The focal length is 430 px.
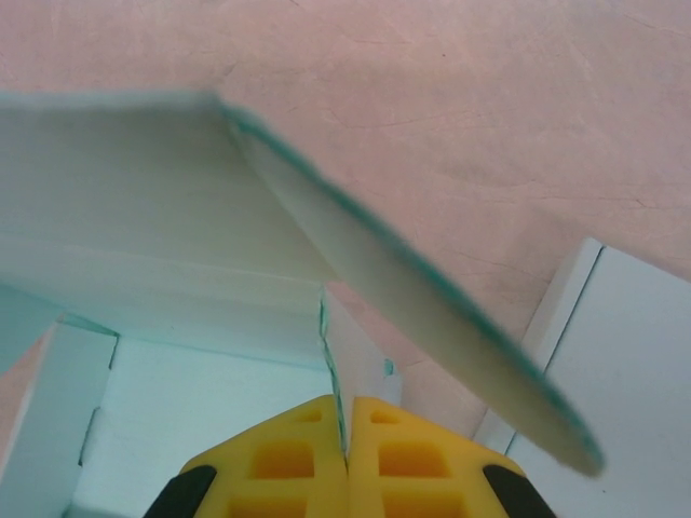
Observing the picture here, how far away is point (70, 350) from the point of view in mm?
187

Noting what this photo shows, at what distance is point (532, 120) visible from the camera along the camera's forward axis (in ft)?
0.81

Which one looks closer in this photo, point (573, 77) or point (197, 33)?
point (573, 77)

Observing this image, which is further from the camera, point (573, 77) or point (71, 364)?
point (573, 77)

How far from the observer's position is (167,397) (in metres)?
0.20

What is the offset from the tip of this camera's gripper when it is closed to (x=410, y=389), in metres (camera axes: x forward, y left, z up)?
(0.109, -0.032, -0.026)

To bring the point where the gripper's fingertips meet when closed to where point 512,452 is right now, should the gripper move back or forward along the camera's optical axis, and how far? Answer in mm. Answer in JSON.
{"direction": "forward", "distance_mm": 59}

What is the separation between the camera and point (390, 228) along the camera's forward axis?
231mm

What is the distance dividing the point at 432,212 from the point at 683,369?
12.7cm

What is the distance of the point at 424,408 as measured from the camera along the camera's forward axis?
198mm

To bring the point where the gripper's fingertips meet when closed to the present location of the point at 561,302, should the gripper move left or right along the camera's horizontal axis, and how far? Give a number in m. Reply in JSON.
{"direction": "right", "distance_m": 0.087}

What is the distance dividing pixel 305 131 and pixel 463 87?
101 mm

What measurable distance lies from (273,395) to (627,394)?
0.474 feet

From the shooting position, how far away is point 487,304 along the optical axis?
0.21 m

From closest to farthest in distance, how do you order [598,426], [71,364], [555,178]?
[598,426] < [71,364] < [555,178]

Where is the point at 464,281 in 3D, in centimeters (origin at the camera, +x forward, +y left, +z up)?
(21.7, -6.4, -1.1)

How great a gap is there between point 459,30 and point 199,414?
27.6 centimetres

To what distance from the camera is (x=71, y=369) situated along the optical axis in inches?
7.38

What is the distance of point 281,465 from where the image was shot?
0.07 meters

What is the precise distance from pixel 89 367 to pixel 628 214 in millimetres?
280

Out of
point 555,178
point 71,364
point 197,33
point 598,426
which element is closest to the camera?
point 598,426

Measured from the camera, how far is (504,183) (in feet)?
0.77

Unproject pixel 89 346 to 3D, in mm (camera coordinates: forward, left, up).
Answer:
(195, 117, -40)

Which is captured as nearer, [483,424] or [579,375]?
[579,375]

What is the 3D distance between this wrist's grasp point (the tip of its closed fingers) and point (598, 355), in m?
0.12

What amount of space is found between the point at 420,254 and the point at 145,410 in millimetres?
156

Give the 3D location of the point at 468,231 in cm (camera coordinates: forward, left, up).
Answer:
(22.6, -6.8, 1.5)
